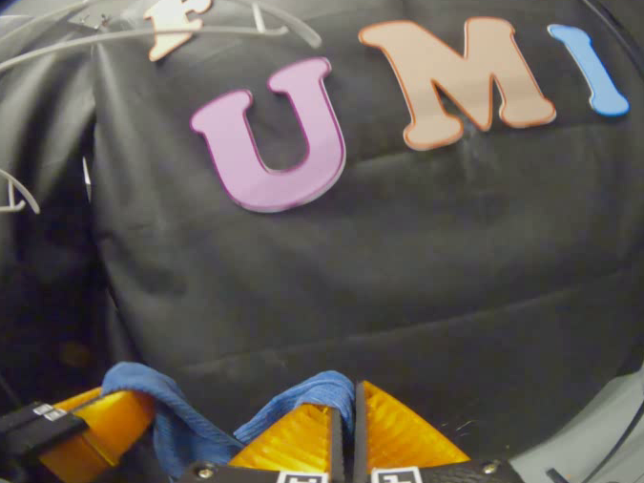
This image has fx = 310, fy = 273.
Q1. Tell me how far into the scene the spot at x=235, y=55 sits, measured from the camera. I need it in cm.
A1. approximately 51.3 centimeters

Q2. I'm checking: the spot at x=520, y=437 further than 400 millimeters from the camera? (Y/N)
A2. Y

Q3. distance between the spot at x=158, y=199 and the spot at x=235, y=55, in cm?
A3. approximately 37.9 centimeters

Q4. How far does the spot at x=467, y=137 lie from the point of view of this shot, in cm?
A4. approximately 46.7 centimeters

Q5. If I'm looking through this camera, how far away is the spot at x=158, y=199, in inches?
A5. approximately 22.1 inches

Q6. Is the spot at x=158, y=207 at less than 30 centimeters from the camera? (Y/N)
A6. N

